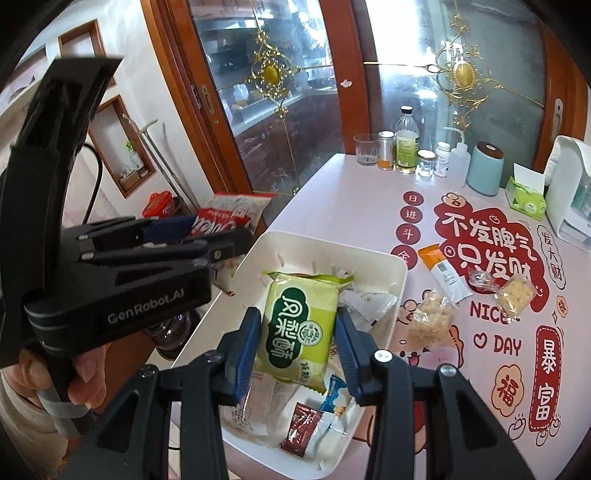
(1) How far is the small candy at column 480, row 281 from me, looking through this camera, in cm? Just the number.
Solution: 28.7
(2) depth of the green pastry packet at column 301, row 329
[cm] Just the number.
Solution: 10.7
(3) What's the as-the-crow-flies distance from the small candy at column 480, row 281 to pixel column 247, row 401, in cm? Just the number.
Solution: 39.9
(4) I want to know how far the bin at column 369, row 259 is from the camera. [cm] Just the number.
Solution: 32.6
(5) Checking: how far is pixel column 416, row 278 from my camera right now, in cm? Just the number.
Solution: 36.4
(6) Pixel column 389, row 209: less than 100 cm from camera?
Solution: yes
